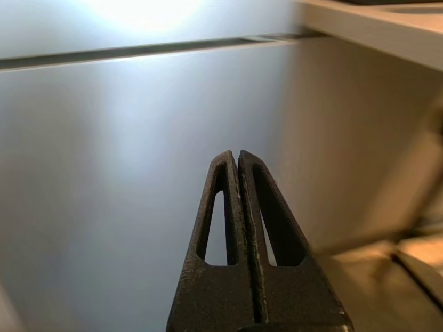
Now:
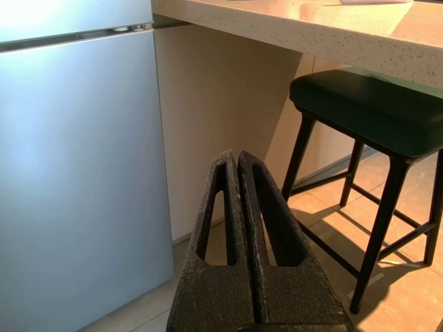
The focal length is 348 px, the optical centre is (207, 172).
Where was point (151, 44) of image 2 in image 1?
[284, 56]
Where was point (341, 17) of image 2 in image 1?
out of view
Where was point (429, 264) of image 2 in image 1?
out of view
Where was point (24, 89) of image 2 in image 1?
[148, 95]
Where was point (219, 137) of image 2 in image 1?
[336, 162]
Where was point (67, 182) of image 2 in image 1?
[172, 192]
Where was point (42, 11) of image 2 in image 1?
[180, 15]
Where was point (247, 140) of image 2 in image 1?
[366, 170]
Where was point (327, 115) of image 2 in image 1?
out of view
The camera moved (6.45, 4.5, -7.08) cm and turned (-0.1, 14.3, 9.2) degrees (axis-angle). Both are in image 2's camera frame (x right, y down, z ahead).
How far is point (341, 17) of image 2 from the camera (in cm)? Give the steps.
Same point in image 1: out of view, so can't triangulate
Estimated depth ≈ 49.8 cm
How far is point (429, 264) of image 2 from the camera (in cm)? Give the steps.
Same point in image 1: out of view, so can't triangulate
Estimated depth ≈ 124.4 cm
